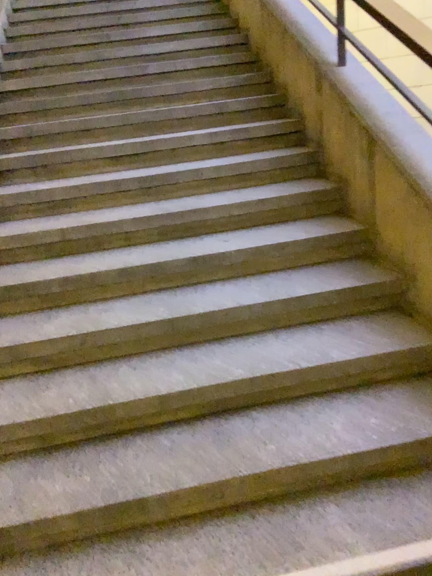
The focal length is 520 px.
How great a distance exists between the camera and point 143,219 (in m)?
2.70

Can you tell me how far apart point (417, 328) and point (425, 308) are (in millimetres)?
88

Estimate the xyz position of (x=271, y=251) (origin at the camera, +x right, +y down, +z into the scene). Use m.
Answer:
(0.27, -0.17, 2.50)

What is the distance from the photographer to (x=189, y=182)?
119 inches

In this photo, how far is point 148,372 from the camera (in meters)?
2.03

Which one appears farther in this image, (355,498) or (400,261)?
(400,261)

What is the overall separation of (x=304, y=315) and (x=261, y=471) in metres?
0.78

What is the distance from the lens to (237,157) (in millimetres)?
3145

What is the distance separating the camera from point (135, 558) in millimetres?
1583

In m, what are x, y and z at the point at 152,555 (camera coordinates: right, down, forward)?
(-0.19, 0.81, 1.58)

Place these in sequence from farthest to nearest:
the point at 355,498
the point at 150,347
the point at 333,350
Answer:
the point at 150,347 > the point at 333,350 > the point at 355,498

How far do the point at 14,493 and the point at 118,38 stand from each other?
3816 mm

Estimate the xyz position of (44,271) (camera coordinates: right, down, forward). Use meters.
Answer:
(-0.79, -0.08, 2.40)

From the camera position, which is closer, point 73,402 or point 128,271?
point 73,402

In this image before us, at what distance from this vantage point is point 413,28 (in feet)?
6.74

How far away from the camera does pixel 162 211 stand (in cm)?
273

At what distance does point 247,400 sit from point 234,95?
7.74ft

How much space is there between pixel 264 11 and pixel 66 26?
1.97 metres

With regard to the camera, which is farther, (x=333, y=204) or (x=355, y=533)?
(x=333, y=204)

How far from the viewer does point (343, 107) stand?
2543mm

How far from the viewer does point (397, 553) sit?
1479mm

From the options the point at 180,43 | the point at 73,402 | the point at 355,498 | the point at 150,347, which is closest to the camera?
the point at 355,498

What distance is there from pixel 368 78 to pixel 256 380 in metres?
1.67
